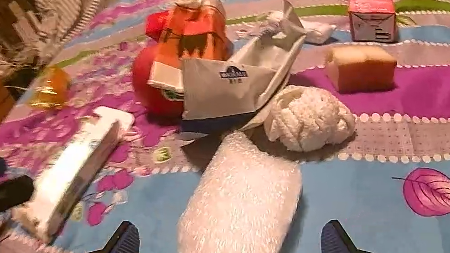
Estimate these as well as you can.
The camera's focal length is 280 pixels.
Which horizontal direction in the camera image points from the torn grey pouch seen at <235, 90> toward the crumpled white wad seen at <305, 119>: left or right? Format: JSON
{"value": "right"}

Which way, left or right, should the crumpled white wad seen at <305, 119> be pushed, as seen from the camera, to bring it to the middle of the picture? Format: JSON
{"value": "left"}

